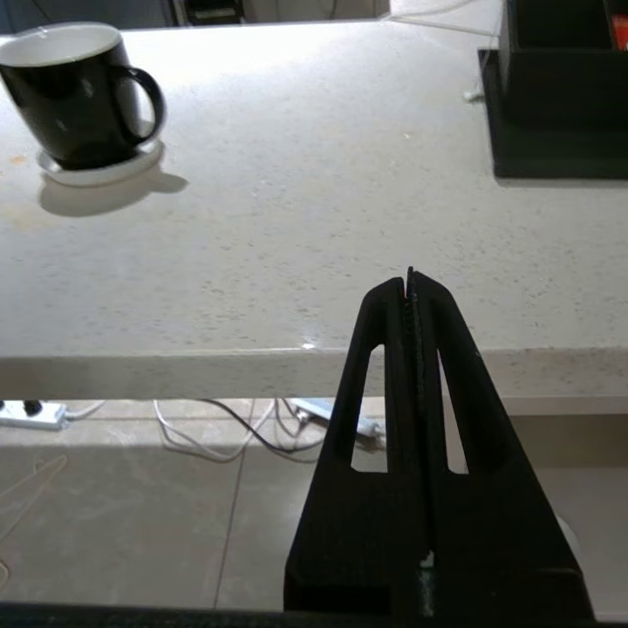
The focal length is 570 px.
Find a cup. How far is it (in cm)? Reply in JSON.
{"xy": [62, 64], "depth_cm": 37.8}
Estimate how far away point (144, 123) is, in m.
0.49
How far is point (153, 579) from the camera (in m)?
1.07
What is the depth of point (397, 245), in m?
0.37
